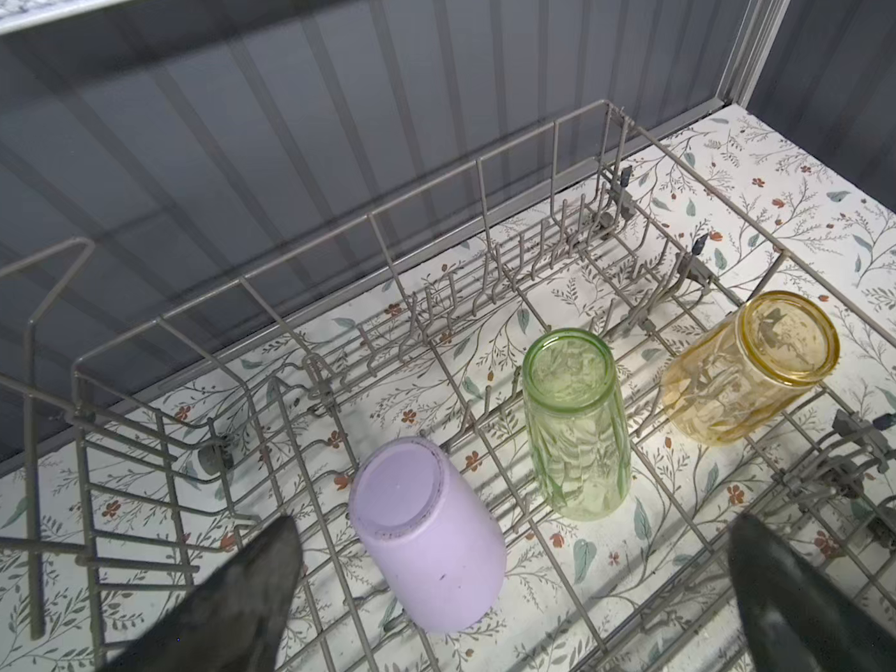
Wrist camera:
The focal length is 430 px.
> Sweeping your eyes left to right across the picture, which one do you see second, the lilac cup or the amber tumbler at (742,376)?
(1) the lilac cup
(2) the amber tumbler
(2) the amber tumbler
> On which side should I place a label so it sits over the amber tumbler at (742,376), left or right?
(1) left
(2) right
(2) right
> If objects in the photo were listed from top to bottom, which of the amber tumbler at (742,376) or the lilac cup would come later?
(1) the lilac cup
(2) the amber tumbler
(1) the lilac cup
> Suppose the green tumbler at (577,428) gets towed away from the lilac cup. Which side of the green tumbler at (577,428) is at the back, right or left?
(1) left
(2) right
(1) left
